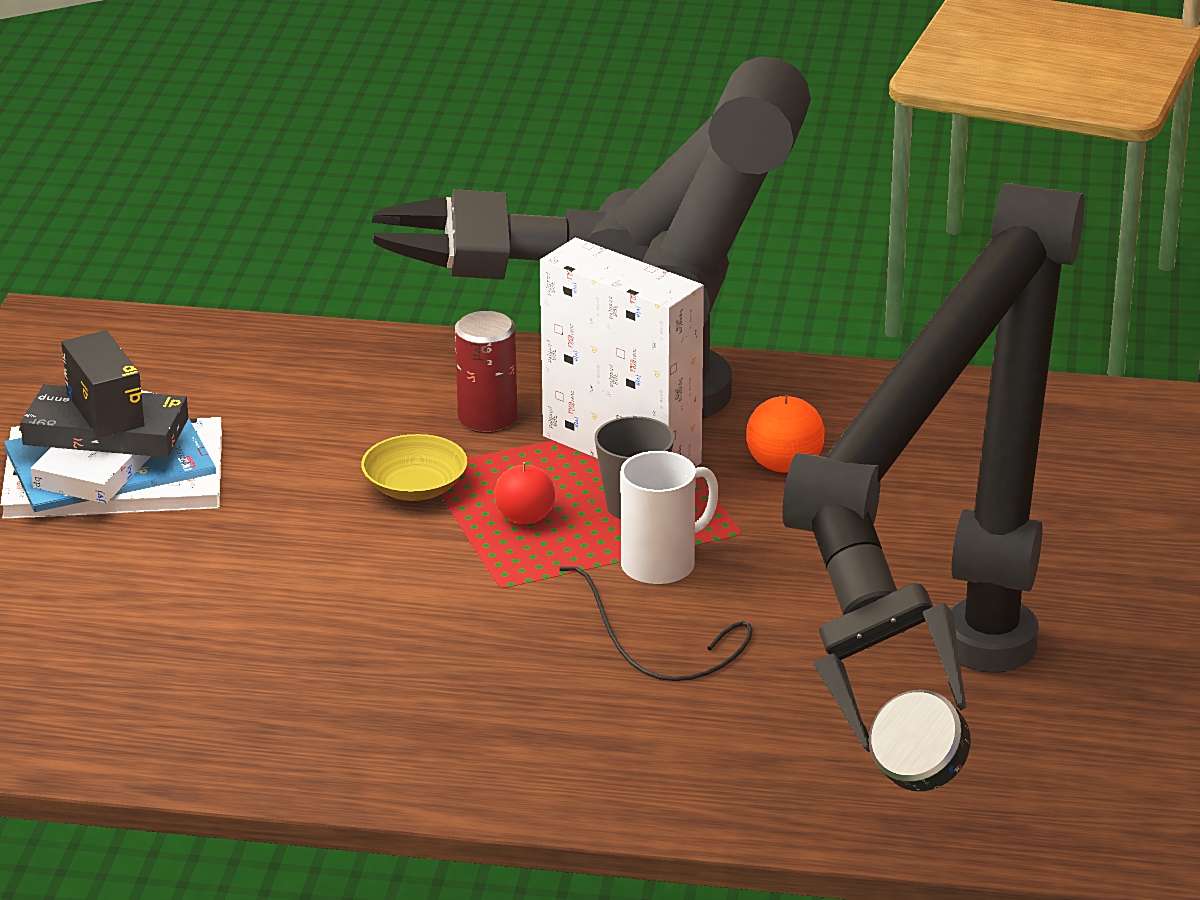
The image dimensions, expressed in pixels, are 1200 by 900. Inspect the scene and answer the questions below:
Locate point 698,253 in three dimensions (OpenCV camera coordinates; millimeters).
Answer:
(106, -212, 3555)

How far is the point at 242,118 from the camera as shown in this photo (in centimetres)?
620.9

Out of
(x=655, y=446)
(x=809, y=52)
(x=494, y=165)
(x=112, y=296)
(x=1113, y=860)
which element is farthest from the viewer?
(x=809, y=52)

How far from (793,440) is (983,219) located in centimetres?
242.2

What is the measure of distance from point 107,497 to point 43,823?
1.09 meters

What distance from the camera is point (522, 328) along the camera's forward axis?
554.2 cm

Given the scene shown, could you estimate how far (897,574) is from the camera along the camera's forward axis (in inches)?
133.76

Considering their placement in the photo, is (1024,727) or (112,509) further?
(112,509)

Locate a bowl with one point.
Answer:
(414, 466)

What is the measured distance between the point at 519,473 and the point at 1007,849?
28.20 inches

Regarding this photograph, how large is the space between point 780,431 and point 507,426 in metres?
0.32

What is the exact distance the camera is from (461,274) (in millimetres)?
3678

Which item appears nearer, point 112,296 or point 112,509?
point 112,509

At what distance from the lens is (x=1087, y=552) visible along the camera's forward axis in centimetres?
342.9

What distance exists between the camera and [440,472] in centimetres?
355.5

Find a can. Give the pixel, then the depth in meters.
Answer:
(919, 740), 2.868 meters

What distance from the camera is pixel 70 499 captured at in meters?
3.48

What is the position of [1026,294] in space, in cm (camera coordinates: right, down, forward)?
(40.6, -14.8, 313.6)

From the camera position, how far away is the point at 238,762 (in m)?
3.14
